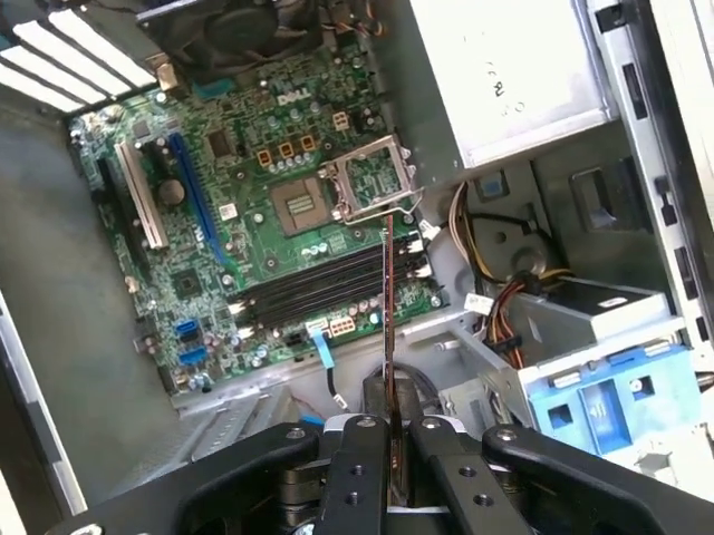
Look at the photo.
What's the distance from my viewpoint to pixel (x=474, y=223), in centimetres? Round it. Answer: 37
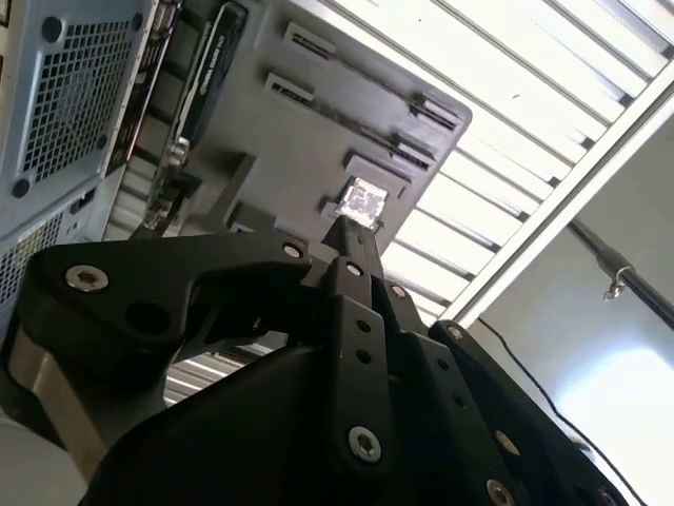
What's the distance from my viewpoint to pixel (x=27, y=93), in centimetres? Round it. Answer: 18
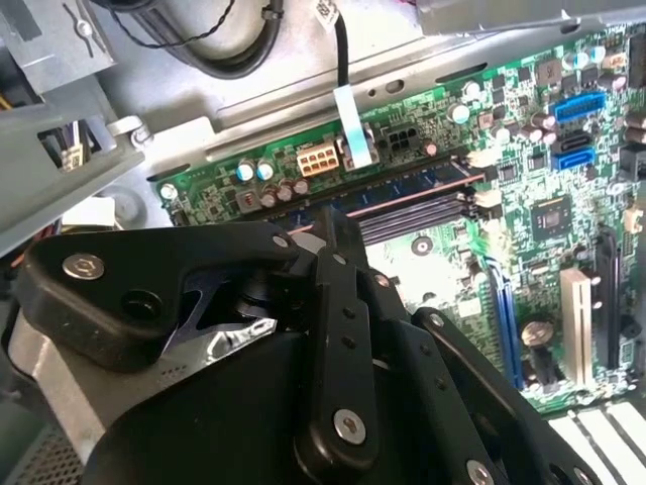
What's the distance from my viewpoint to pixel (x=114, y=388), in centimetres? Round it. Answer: 6
